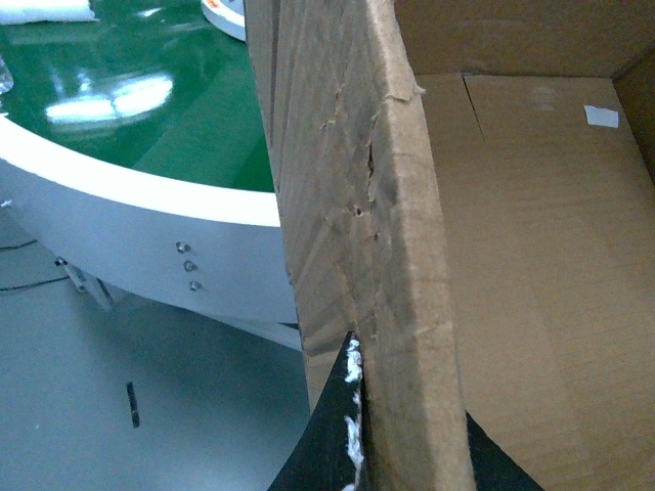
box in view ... yes
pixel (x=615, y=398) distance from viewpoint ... 26 cm
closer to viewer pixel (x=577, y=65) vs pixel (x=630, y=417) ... pixel (x=630, y=417)
